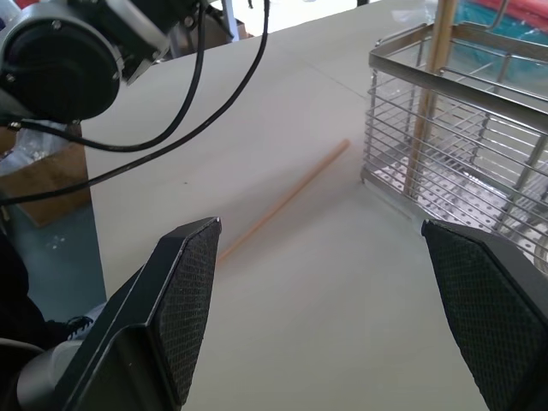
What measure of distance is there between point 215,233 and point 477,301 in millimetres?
67

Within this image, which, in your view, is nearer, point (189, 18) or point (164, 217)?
point (189, 18)

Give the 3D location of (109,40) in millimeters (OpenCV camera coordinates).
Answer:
(-102, -105, 214)

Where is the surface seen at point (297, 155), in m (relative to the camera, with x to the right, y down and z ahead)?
(0.035, -0.061, 0.412)

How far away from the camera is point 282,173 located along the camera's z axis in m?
0.392

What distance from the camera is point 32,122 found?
228 mm

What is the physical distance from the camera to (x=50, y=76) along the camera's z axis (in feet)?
0.672

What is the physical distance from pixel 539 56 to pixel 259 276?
25.4 centimetres

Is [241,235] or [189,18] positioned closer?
[189,18]

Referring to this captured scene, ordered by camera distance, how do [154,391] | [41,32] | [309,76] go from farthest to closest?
[309,76] → [41,32] → [154,391]

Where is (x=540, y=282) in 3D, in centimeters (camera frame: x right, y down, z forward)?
(5.1, 1.5, 6.3)

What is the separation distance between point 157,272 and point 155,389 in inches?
0.85

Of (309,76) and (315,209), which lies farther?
(309,76)

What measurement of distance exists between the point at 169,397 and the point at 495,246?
2.94 inches

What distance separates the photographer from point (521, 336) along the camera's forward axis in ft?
0.197

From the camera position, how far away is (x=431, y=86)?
0.732 feet

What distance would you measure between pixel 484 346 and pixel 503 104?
0.163 metres

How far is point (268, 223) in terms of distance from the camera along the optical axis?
0.339 metres

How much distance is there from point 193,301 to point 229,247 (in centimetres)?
24.8

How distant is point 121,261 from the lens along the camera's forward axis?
0.329 m

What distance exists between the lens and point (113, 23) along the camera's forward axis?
0.212 meters

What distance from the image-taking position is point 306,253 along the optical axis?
0.308 metres

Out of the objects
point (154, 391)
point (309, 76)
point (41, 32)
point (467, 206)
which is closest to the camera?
point (154, 391)
